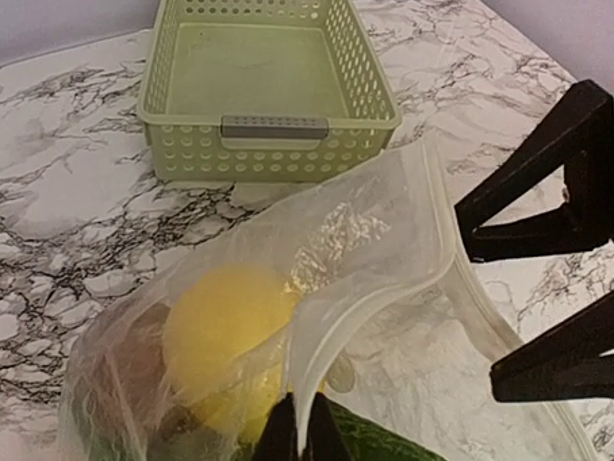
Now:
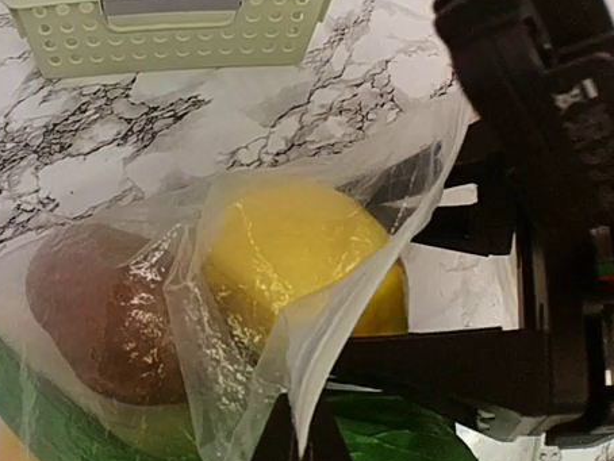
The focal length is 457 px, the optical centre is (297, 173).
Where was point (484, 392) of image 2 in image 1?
moved
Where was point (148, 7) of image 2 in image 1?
[256, 134]
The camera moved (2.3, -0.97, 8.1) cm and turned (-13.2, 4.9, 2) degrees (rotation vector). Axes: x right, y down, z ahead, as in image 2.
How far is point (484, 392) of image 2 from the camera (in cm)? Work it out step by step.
Same point in image 1: it moved, so can't triangulate
Estimated depth ≈ 9.2 cm
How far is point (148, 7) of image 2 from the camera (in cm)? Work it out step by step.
Same point in image 1: (256, 134)
Lens distortion: too large to triangulate
Estimated depth ≈ 23.6 cm
